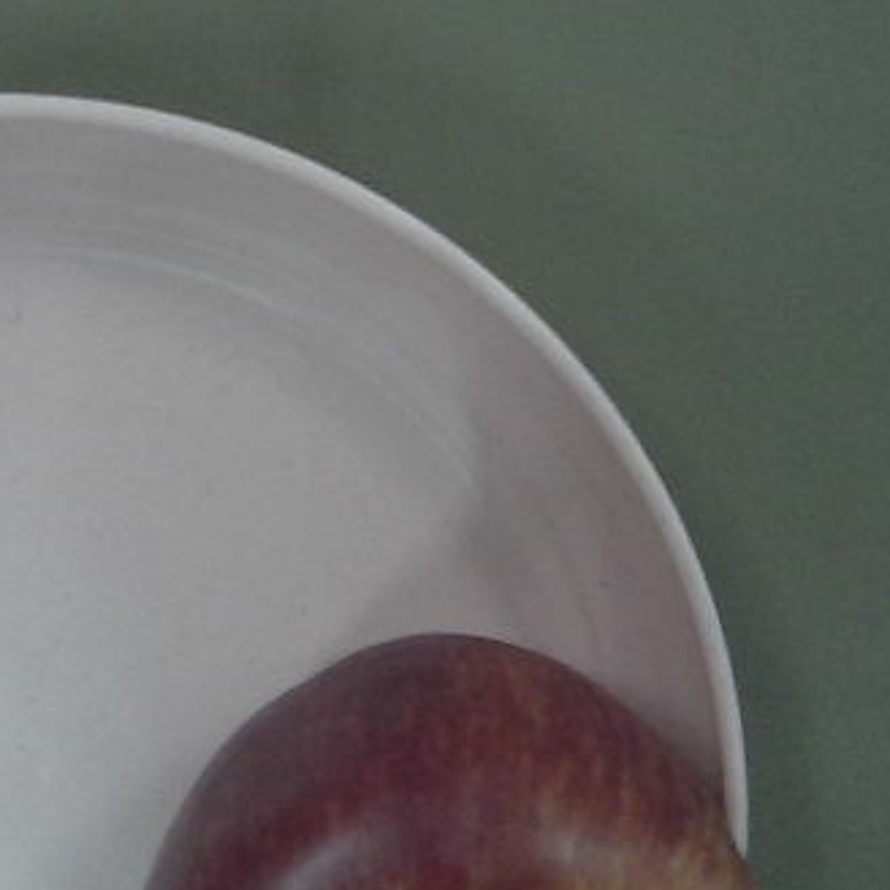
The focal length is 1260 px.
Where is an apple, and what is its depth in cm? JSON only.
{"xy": [449, 793], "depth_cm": 15.3}
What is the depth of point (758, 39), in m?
0.196
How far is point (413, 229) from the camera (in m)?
0.171
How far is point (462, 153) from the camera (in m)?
0.195
